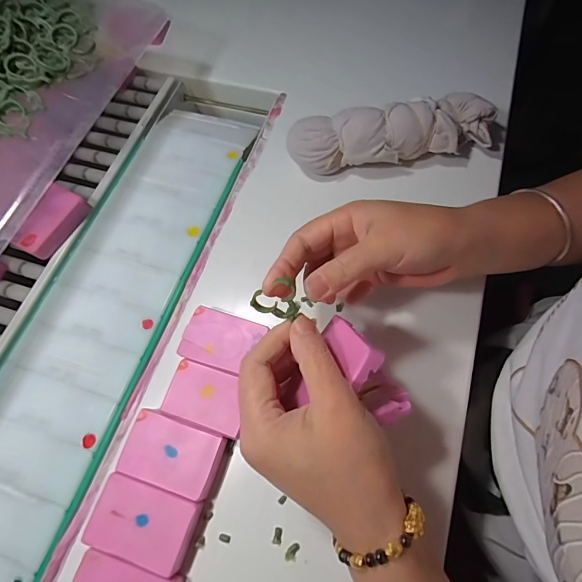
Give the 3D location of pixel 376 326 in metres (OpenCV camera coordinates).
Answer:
(0.076, 0.028, 0.332)

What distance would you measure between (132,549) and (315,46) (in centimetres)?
90.4

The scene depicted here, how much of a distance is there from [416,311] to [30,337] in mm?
339

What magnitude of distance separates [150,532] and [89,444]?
0.084 m

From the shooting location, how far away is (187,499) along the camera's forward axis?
0.298 m

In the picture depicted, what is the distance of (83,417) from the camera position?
0.337m

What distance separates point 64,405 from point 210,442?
0.129 meters

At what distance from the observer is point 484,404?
1.190 feet

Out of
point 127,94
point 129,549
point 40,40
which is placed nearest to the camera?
point 129,549

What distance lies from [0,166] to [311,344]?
39.3cm

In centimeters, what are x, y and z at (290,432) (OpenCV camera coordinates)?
(0.2, 7.1, 20.6)

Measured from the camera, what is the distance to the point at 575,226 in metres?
0.274

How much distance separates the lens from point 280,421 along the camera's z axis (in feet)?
0.695

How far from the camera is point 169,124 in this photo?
0.436m

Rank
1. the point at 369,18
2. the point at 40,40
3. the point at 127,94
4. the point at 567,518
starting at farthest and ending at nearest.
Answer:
the point at 369,18 > the point at 127,94 > the point at 40,40 > the point at 567,518

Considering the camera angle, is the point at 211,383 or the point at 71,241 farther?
the point at 71,241

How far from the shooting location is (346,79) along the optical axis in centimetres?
89.3

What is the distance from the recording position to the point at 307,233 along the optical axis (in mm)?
262

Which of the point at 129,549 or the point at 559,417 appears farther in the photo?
the point at 129,549

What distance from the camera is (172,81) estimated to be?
0.470 meters

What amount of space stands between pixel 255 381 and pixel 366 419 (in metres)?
0.065

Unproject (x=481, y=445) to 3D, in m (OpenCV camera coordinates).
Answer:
(0.178, 0.140, 0.354)
